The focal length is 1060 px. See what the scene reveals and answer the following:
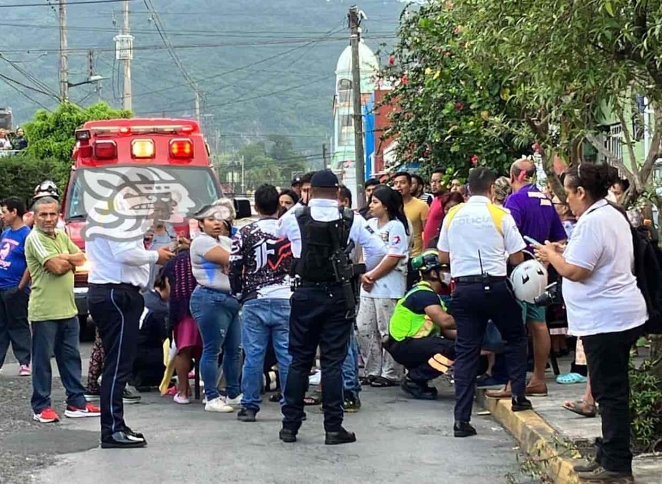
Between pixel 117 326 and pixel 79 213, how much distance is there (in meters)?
6.56

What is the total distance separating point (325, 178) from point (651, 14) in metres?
2.88

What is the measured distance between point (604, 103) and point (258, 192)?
9.89ft

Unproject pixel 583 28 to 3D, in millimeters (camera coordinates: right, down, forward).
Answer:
(1458, -1233, 6125)

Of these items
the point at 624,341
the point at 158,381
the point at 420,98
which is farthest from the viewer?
the point at 420,98

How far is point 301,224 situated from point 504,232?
1.58 m

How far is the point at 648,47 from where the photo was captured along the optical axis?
6.10 m

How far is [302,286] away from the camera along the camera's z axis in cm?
786

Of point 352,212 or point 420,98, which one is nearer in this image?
point 352,212

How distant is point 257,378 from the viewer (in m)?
8.74

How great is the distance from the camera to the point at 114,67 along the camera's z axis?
6544cm

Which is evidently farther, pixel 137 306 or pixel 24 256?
pixel 24 256

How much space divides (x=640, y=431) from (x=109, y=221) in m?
4.11

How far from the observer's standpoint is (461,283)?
8.06 meters

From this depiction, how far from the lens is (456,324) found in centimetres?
815

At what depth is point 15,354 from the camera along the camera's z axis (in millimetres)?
11828

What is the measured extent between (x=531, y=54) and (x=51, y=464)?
4.24m

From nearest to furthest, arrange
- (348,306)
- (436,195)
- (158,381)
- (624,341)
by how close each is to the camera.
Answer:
(624,341) → (348,306) → (158,381) → (436,195)

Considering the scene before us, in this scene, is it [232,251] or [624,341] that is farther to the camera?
[232,251]

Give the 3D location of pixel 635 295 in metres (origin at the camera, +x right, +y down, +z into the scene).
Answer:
(1.77, 0.31, 6.16)

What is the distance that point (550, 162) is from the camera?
27.0 feet

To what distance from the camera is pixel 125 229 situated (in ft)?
26.6

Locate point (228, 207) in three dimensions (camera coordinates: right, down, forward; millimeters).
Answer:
(-915, -314, 9523)
